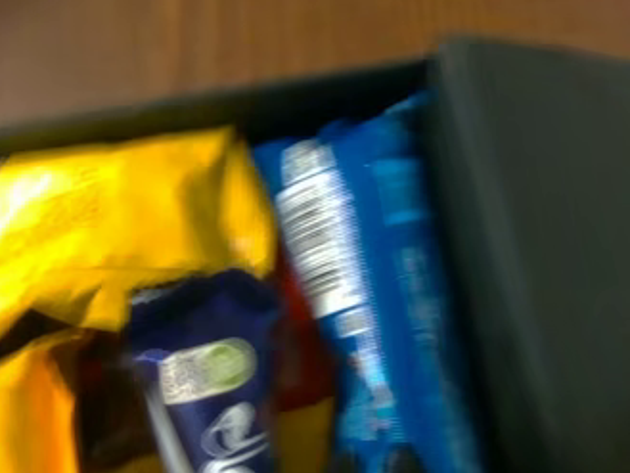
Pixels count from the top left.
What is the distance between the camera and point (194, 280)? around 15.7cm
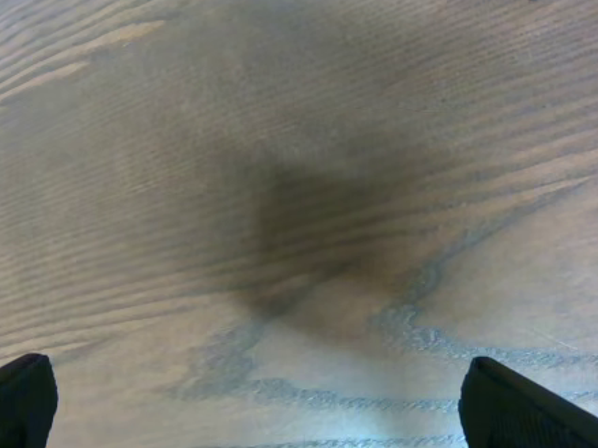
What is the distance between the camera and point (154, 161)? around 25.8cm
